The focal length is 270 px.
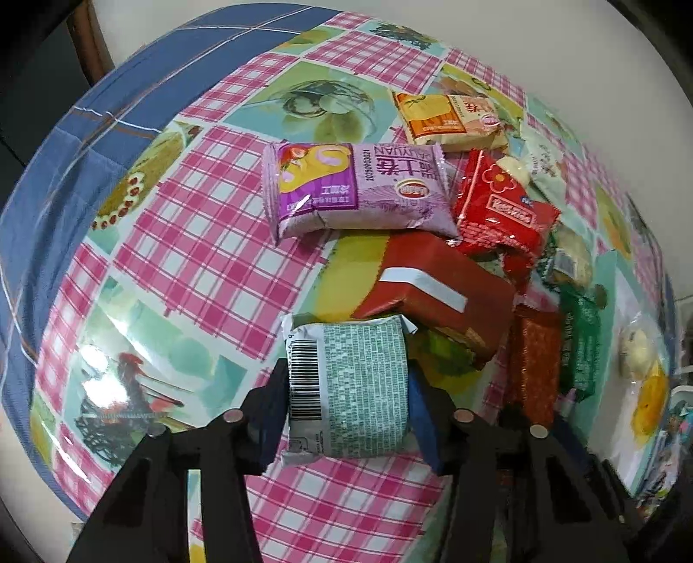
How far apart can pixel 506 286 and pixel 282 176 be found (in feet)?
0.433

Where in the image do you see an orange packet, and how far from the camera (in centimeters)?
(450, 121), 15.2 centimeters

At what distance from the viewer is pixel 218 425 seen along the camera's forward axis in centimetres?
7.0

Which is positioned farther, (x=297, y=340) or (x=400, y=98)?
(x=400, y=98)

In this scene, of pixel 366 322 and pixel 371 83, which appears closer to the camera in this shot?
pixel 366 322

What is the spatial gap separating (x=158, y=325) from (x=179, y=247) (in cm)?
4.6

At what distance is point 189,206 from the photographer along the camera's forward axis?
0.138 m

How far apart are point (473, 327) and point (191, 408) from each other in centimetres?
15.1

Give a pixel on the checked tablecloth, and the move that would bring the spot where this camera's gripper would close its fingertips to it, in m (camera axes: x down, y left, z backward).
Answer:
(190,242), offset (-0.067, 0.089, -0.003)

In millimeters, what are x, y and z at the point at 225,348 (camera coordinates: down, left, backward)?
(26, 61, -124)

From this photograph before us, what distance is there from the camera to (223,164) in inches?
5.77

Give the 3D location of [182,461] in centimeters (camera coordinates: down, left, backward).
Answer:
(5.1, 5.1, -6.0)

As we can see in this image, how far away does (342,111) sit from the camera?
0.561 ft

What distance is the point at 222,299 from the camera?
0.129 metres

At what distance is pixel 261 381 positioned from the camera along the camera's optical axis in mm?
124

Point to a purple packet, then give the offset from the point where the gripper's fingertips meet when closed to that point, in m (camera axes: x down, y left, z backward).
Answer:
(359, 190), offset (-0.084, -0.007, 0.015)

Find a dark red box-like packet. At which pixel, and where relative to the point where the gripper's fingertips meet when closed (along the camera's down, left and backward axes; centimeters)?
(433,286), offset (-4.0, -4.2, 1.0)

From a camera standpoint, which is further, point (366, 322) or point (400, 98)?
point (400, 98)

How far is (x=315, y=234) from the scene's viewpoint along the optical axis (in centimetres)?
14.5

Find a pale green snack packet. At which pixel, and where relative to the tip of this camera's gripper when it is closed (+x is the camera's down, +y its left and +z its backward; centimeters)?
[359, 389], offset (0.2, -0.6, 2.8)

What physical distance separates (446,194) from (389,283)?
0.063m

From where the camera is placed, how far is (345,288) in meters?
0.141

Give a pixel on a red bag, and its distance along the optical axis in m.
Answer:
(502, 212), 0.123 m
